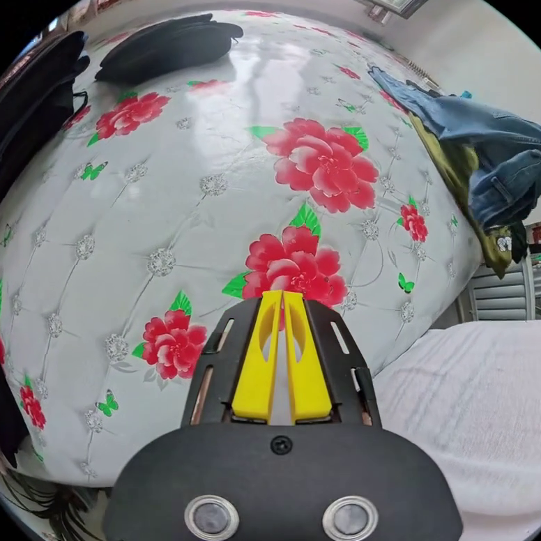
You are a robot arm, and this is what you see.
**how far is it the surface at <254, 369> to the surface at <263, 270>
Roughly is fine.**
Roughly 16 cm

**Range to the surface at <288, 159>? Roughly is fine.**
Roughly 26 cm

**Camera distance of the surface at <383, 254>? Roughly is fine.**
Roughly 26 cm

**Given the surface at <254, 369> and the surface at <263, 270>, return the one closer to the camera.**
The surface at <254, 369>

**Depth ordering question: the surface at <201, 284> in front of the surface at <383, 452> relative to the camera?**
No

